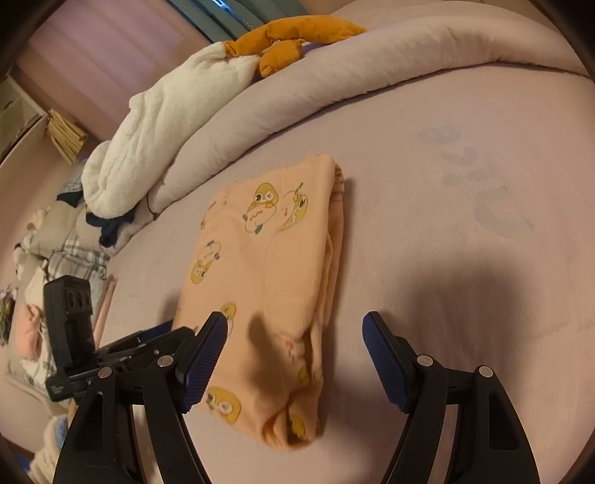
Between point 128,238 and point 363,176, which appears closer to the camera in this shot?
point 363,176

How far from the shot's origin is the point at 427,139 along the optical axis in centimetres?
17.0

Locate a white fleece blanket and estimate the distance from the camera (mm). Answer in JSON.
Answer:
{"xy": [160, 130], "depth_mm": 346}

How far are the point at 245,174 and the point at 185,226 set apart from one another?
0.145 meters

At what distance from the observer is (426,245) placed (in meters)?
0.136

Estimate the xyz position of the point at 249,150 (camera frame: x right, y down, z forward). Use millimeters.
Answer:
(-78, -176, 362)

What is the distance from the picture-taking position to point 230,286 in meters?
0.177

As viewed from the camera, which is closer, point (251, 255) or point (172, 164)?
point (251, 255)

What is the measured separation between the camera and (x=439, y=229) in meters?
0.134

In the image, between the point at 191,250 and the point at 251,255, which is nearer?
the point at 251,255

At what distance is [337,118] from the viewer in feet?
0.868

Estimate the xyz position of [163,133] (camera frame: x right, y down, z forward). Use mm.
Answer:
(-257, -235, 352)

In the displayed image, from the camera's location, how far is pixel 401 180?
16.7 cm

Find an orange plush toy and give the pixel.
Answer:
(290, 37)

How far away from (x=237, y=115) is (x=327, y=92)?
140 millimetres

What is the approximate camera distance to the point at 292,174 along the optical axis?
182mm

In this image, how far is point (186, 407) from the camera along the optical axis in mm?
61

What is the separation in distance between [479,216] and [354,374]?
0.440 ft

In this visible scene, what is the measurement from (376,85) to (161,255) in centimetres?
44.8
